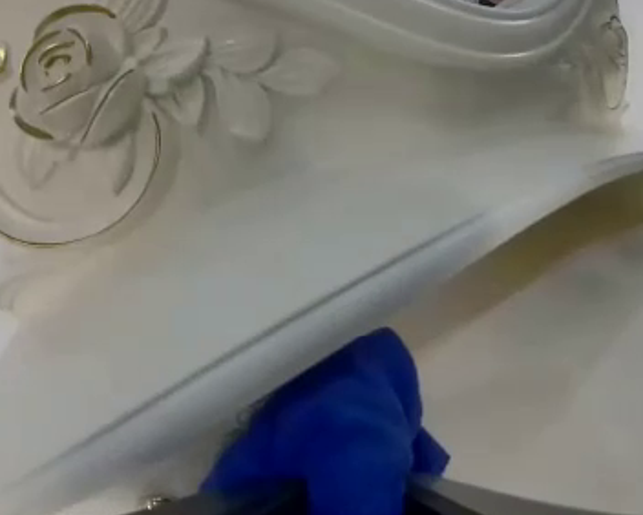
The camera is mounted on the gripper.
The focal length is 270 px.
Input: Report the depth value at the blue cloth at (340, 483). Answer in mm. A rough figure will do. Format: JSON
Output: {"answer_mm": 64}
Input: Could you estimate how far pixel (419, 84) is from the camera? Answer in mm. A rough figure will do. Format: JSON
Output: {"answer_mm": 178}
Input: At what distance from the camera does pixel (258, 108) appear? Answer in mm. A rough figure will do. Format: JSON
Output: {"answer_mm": 155}
